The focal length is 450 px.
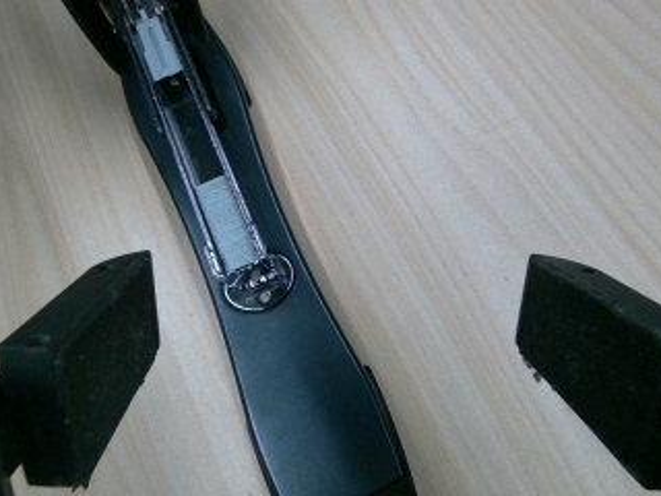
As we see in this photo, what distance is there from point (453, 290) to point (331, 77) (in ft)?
0.373

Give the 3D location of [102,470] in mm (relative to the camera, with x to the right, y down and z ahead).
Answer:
(-90, 88, 171)

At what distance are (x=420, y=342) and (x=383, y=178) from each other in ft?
0.233

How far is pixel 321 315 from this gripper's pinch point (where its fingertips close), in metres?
0.059

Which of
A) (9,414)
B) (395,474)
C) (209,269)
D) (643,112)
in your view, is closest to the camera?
(9,414)

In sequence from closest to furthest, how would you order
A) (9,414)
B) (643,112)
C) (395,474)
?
(9,414) < (395,474) < (643,112)

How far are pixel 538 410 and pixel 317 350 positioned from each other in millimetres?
85

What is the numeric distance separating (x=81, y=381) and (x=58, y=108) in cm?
20.4

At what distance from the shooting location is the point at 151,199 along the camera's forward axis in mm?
201

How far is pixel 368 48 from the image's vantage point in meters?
0.218

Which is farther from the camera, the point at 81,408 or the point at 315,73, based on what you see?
the point at 315,73

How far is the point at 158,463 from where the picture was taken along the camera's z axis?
17.1 centimetres

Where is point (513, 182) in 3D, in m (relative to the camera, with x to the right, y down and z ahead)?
(0.077, -0.028, 0.196)

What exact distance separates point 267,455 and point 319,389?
0.029m

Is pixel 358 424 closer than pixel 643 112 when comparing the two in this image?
Yes

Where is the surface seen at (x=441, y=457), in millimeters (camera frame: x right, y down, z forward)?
(40, 77, 168)

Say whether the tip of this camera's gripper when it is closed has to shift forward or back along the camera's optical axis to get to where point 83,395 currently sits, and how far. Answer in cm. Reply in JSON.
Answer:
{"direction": "back", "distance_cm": 4.7}

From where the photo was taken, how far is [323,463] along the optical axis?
15.3cm

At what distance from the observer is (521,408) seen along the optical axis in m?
0.172

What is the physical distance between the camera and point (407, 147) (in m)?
0.202

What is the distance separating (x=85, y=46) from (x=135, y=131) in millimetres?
62

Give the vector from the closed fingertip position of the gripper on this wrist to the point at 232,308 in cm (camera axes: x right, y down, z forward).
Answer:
(-3.8, 1.7, 5.7)

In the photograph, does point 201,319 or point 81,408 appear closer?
point 81,408

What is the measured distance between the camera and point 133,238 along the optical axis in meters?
0.196

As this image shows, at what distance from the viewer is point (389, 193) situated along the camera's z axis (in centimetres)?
19.7

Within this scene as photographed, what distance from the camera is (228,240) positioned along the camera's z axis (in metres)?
0.151

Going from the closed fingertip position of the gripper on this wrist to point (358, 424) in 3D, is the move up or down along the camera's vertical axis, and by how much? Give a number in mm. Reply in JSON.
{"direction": "down", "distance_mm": 55}
